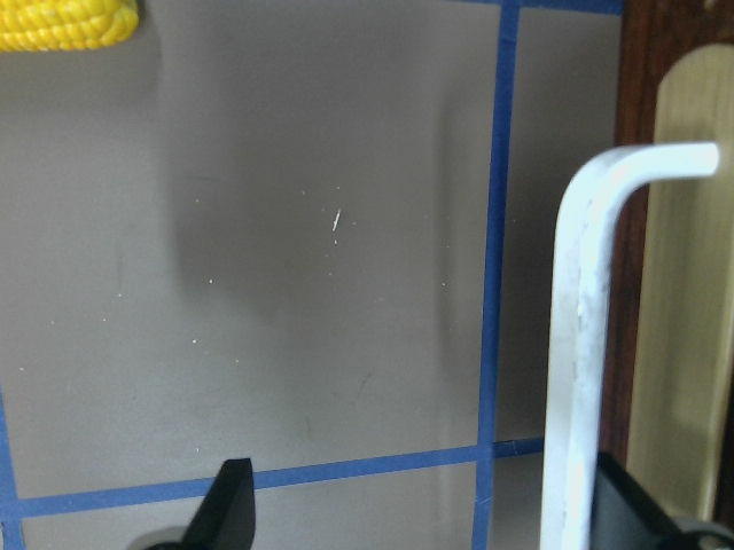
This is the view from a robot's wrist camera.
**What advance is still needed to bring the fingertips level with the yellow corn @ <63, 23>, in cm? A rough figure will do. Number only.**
4

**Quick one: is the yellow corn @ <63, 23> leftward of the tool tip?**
yes

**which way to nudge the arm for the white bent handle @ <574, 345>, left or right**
right

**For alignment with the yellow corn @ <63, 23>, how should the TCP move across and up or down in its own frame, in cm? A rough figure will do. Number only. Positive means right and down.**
-12, -14

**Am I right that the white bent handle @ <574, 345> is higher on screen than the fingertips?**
yes

